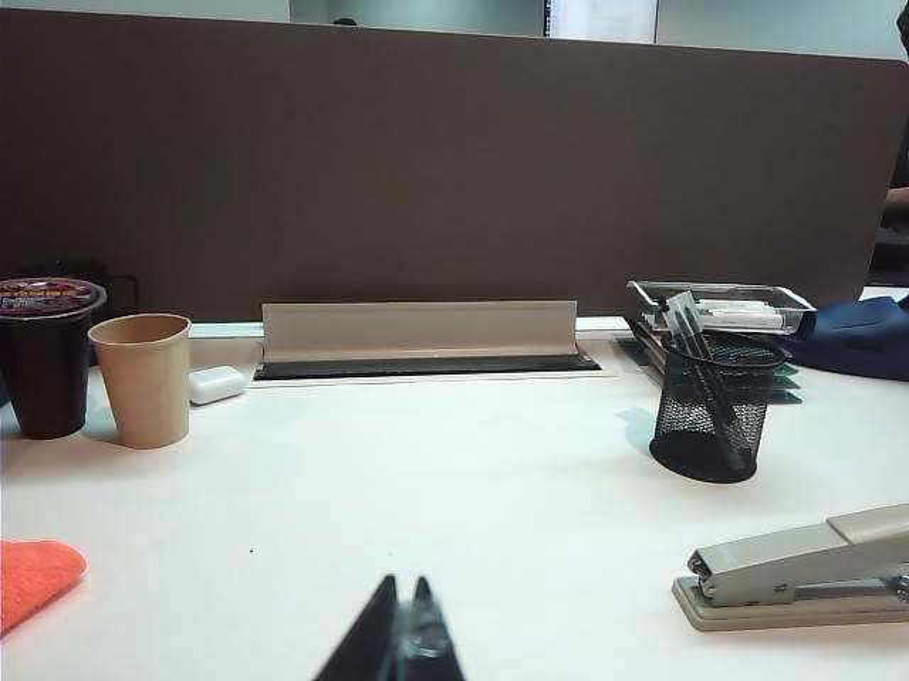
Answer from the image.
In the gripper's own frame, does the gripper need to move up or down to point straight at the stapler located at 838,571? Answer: It's down.
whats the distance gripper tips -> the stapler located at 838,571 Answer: I estimate 348 millimeters.
